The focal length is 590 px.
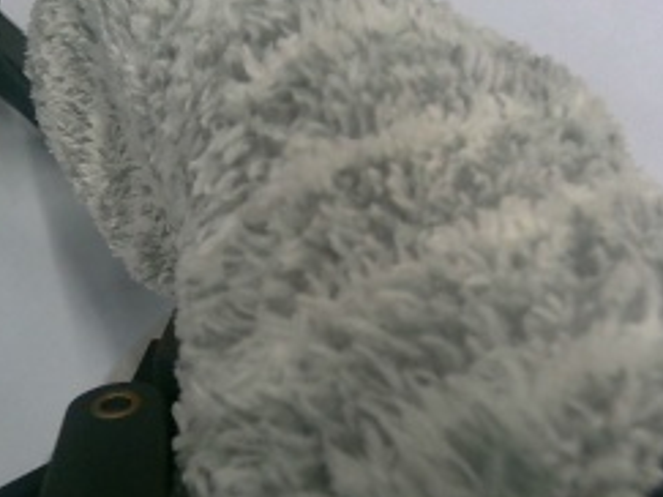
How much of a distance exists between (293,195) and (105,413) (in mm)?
38

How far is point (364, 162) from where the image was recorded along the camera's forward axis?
0.068 m

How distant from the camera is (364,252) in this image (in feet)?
0.212

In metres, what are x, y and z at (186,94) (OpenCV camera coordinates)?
(-0.020, -0.021, 0.080)

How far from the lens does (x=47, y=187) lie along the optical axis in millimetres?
181

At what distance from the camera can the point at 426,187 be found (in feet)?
0.216

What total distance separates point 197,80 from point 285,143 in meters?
0.018

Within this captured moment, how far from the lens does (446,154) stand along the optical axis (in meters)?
0.068

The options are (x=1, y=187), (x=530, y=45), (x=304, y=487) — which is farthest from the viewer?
(x=530, y=45)

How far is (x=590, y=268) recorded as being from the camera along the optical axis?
0.204ft

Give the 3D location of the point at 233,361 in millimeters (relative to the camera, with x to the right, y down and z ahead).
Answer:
(-11, 13, 66)

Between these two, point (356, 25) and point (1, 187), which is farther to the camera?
point (1, 187)

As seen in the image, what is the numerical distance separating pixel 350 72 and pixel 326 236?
0.021 m

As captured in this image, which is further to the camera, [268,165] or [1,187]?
[1,187]

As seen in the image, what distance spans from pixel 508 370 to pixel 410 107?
3.2cm

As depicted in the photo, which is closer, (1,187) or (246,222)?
(246,222)

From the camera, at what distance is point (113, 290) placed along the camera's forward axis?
16.6cm

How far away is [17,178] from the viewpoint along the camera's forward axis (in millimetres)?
182

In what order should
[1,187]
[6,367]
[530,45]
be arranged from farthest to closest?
[530,45] > [1,187] > [6,367]

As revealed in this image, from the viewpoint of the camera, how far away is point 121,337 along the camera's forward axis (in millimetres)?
160

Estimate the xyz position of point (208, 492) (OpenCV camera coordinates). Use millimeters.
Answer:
(-13, 27, 63)

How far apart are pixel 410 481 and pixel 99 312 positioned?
0.425ft
